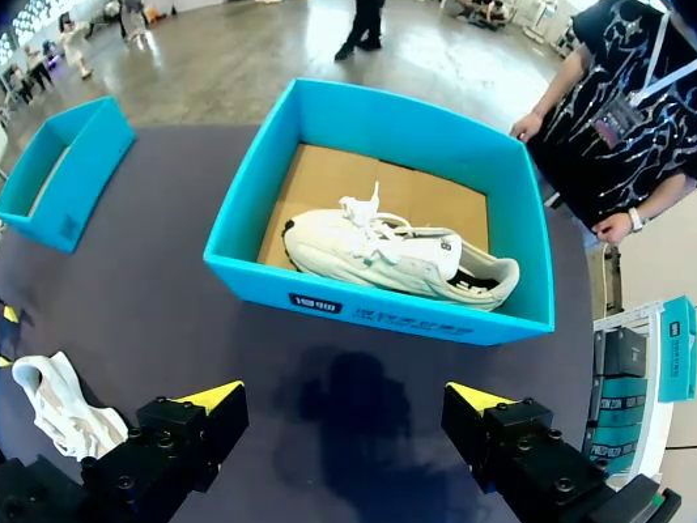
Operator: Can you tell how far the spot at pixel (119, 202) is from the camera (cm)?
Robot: 38.8 cm
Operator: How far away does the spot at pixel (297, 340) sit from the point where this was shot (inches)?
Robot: 13.4 in
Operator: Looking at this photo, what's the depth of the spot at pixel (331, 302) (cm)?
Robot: 27.1 cm
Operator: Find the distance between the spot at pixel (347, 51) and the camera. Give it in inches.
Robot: 75.9 in
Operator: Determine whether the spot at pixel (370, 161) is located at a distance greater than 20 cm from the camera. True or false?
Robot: true
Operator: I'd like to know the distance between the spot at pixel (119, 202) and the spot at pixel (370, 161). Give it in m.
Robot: 0.485 m
